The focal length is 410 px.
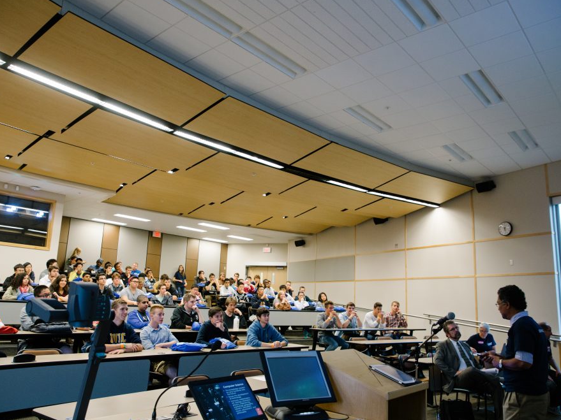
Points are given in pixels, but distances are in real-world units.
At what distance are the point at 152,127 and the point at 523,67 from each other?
546 centimetres

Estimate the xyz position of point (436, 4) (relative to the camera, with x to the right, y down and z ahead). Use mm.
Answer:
(1610, -2134, 4300)

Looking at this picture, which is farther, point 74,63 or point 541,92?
point 541,92

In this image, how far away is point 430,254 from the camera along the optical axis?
11262mm

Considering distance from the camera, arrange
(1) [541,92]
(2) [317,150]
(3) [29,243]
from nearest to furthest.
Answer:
1. (1) [541,92]
2. (2) [317,150]
3. (3) [29,243]

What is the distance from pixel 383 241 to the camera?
501 inches

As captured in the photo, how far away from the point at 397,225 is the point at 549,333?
586cm

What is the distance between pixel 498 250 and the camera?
9679 mm

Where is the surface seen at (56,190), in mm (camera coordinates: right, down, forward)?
(-5379, -475, 9716)

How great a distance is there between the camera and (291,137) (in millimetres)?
7375

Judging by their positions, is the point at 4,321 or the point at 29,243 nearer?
the point at 4,321

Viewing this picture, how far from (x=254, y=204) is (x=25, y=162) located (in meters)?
5.53

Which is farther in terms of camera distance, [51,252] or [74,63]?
[51,252]

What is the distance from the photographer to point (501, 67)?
17.8ft

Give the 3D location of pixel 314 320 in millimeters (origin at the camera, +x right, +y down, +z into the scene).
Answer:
(896, 2886, 10745)

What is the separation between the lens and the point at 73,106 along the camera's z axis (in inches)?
237

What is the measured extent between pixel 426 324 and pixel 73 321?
11058 millimetres

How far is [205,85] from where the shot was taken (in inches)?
225

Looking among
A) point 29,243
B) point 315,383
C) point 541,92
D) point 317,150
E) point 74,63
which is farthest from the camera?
point 29,243

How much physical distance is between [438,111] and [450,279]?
18.1 ft

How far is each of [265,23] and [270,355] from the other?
12.5ft

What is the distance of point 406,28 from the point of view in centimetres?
468

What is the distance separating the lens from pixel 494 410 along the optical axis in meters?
5.53
